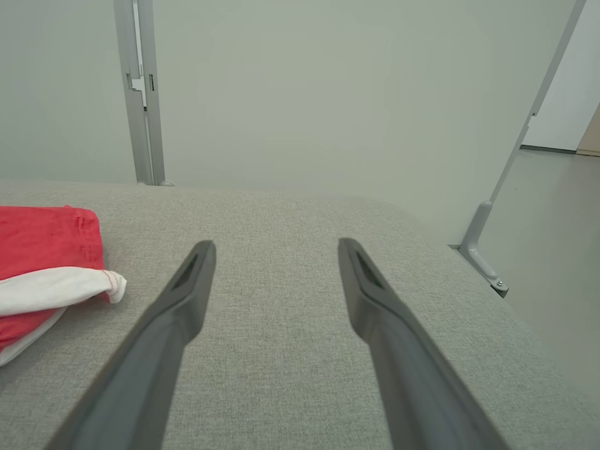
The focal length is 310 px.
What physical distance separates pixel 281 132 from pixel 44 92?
56.2 centimetres

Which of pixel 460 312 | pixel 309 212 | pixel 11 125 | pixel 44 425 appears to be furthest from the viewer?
pixel 11 125

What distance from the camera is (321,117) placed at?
780 mm

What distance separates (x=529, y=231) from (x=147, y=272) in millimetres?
2458

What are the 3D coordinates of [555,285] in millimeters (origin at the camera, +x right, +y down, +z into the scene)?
(1311, 315, 1705)

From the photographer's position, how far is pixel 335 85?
749 mm

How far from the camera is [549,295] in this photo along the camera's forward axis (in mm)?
1622

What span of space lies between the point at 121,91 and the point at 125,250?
21.38 inches

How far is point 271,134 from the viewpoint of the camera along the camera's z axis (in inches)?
30.74

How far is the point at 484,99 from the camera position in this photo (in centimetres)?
82.2

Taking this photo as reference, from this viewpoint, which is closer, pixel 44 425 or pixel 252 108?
pixel 44 425

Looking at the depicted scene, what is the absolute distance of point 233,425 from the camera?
0.191 meters

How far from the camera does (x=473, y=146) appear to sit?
88.3 centimetres

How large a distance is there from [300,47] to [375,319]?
2.446 ft

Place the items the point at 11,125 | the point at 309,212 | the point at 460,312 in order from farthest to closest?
the point at 11,125
the point at 309,212
the point at 460,312

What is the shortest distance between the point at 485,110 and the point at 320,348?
0.842 m

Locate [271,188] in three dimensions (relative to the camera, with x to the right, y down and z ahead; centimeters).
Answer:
(-8.1, -10.1, 85.7)

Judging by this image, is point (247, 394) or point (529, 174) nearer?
point (247, 394)

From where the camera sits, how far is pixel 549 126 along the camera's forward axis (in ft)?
10.207

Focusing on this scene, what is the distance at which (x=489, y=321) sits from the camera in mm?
320

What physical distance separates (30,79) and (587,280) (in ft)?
8.251

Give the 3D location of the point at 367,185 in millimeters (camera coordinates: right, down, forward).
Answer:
(186, -109, 896)

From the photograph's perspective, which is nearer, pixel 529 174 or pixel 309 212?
pixel 309 212
